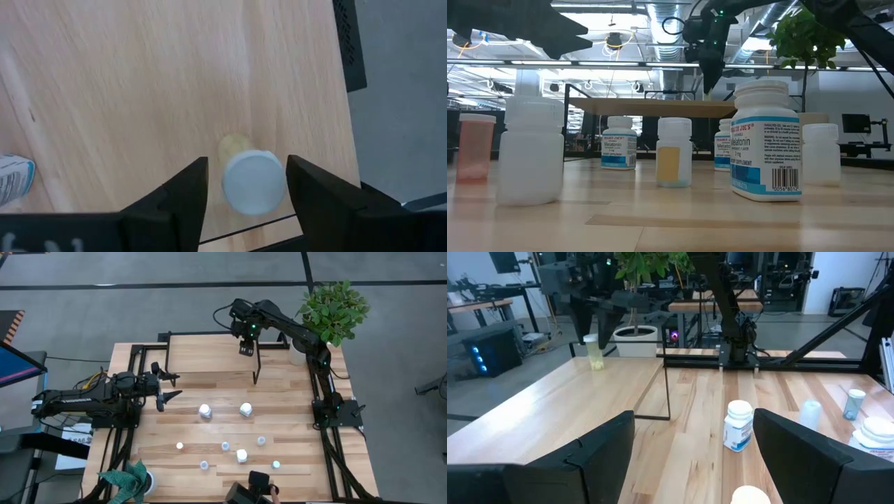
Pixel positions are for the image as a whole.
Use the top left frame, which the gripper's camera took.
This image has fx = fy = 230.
| the white cap at pixel (253, 180) from gripper fingertips | 0.02 m |
